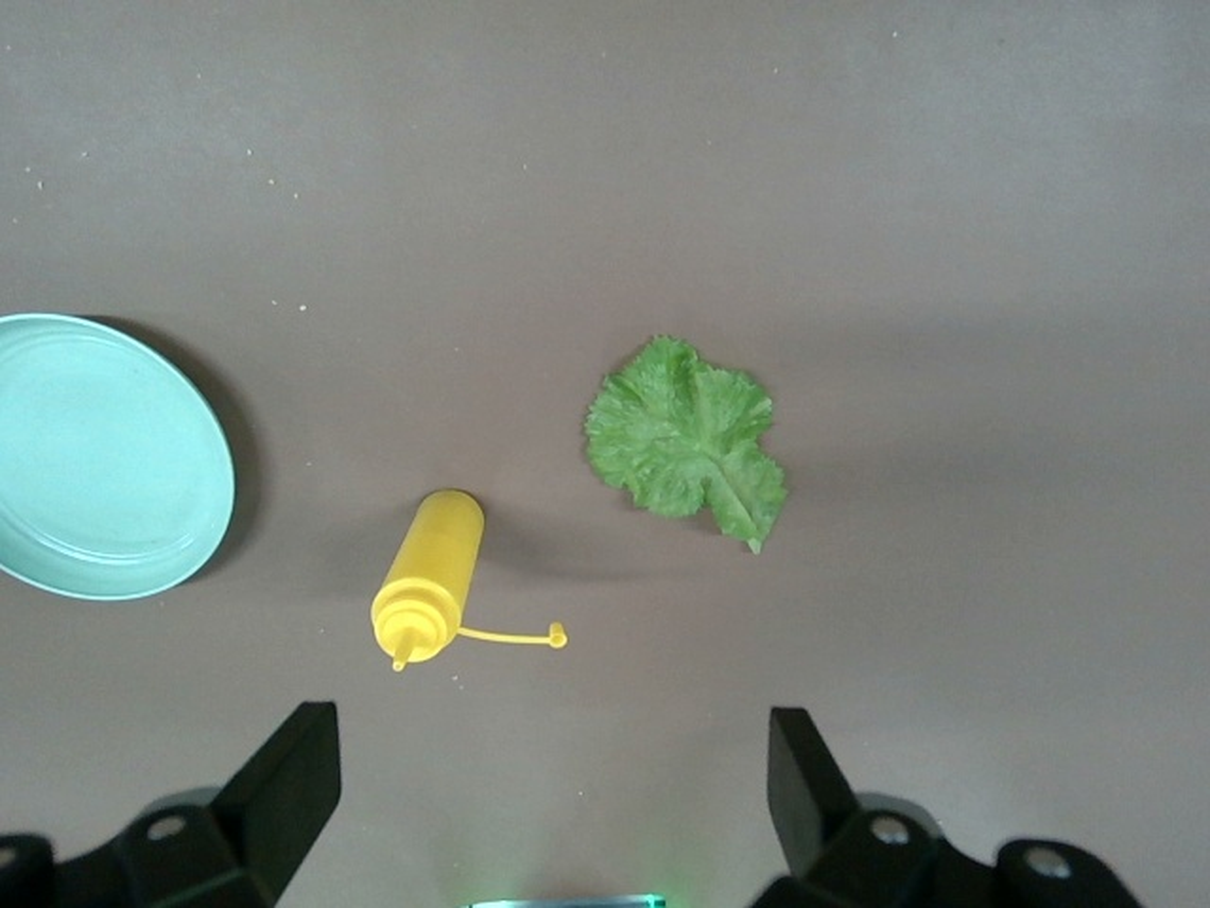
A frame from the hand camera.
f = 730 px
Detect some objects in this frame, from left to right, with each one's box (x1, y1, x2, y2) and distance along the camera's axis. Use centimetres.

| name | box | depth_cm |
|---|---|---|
| turquoise plate | [0, 314, 234, 600] | 50.0 |
| yellow squeeze bottle | [371, 490, 567, 672] | 37.9 |
| green leaf | [584, 337, 786, 552] | 49.3 |

